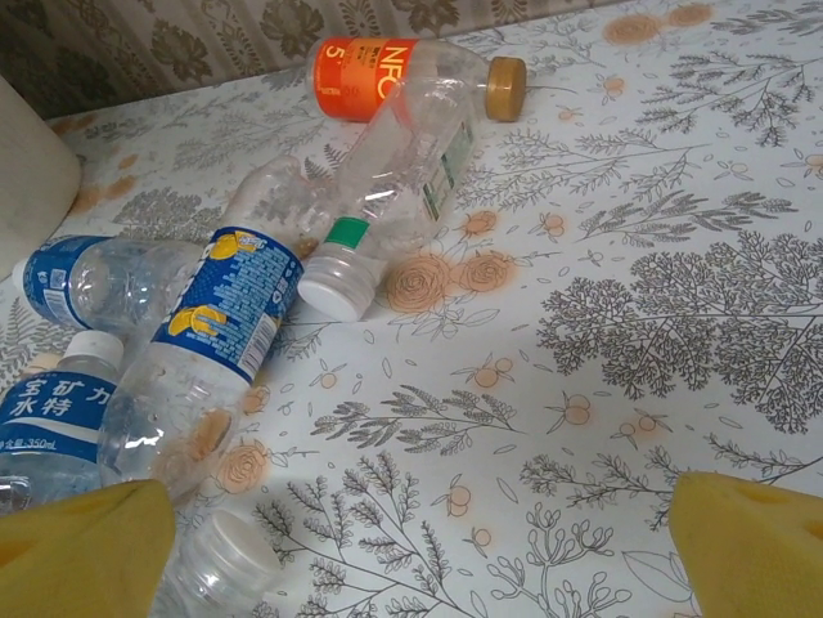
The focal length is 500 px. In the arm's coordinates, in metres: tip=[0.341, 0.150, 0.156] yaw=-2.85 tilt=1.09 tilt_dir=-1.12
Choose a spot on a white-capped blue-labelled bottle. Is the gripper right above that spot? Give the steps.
White-capped blue-labelled bottle: pixel (170, 419)
Spot straight below the gripper: (520, 591)
Offset right in the picture ~ -0.156 m
Offset up in the picture ~ 0.076 m
Picture right, in the arm's axes = (cos(yaw), sin(yaw)) = (cos(-2.85), sin(-2.85)) = (-0.958, -0.287)
Picture up, in the arm's axes = (-sin(yaw), cos(yaw)) = (0.287, -0.958)
Move = offset right * picture right + offset up * picture up = -0.156 * (-0.958, -0.287) + 0.076 * (0.287, -0.958) = (0.171, -0.028) m
New position = tip + move = (0.341, 0.150) + (0.171, -0.028) = (0.512, 0.122) m
Length of the move = sqrt(0.171**2 + (-0.028)**2) = 0.173 m
Lined up (within 0.02 m)? 0.173 >= 0.02, so no
